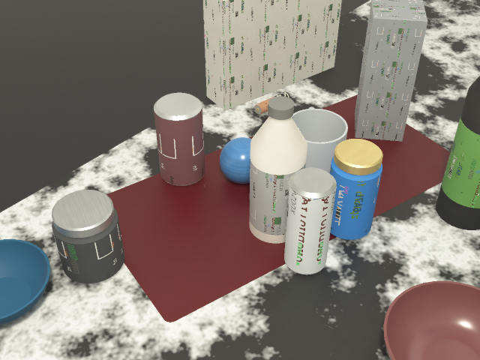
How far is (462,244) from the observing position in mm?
796

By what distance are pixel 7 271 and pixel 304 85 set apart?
603mm

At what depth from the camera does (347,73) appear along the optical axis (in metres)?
1.131

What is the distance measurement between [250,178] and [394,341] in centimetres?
25.5

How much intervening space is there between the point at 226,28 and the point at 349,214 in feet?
1.195

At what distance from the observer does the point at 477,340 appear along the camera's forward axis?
676mm

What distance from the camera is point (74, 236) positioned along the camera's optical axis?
69.0 centimetres

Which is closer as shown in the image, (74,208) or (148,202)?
(74,208)

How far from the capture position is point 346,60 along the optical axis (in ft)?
3.839

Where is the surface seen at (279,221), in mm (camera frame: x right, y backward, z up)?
(50, -772, -53)

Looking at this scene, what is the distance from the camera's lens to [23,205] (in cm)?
85.4

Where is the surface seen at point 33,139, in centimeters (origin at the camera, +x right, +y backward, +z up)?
(-79.9, -235.9, 15.8)

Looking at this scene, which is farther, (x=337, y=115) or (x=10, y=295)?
(x=337, y=115)

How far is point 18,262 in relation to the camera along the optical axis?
75.0 centimetres

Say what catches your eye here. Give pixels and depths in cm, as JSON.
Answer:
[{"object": "ball", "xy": [236, 160], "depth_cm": 84.5}]

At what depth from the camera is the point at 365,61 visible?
35.64 inches

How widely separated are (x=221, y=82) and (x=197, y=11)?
92.64 inches

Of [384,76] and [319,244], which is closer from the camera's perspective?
[319,244]
